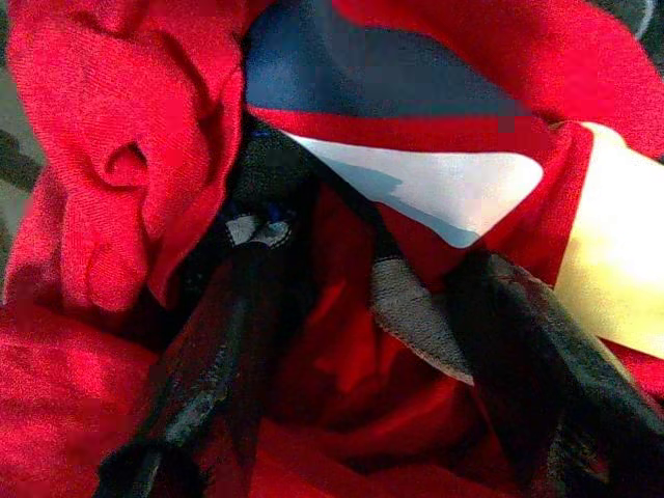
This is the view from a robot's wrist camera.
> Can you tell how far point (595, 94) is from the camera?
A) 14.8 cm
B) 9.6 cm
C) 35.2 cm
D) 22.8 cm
B) 9.6 cm
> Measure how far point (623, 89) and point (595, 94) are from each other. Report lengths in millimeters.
7 mm
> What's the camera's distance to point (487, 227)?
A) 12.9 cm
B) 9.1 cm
B) 9.1 cm
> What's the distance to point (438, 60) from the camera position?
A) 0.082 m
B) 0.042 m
A) 0.082 m
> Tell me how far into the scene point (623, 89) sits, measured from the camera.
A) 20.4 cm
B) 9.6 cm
B) 9.6 cm
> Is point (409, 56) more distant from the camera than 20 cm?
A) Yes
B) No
B) No
